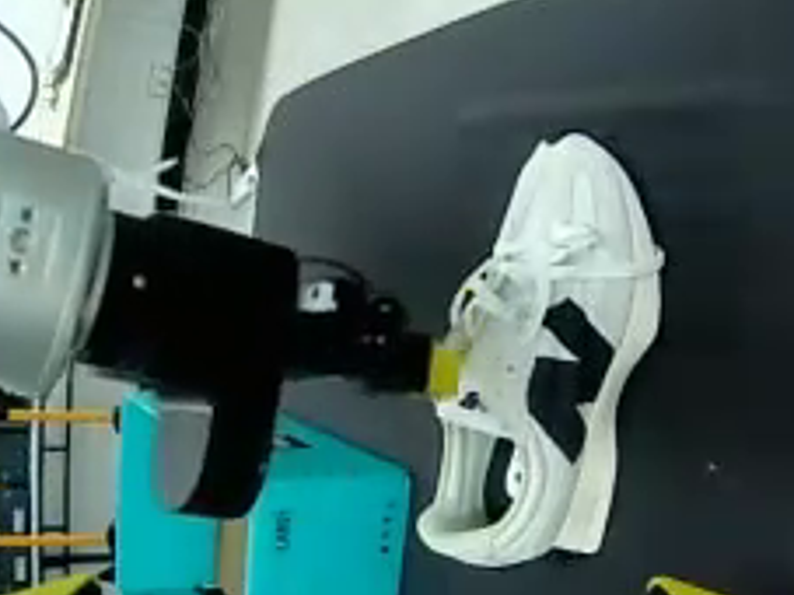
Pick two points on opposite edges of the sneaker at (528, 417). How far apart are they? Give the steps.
True size ≈ 27.4 cm
Edges: (490, 565), (598, 149)
Size in pixels = √((598 − 490)² + (565 − 149)²) = 430 px
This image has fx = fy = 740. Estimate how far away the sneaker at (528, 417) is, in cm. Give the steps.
Depth = focal length × true size ÷ size in pixels = 740 × 27.4 ÷ 430 = 47.2 cm
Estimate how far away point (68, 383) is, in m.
3.183
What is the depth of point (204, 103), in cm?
334.0
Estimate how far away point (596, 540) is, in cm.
47.1
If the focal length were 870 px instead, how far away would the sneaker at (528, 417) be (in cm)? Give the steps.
Depth = focal length × true size ÷ size in pixels = 870 × 27.4 ÷ 430 = 55.4 cm
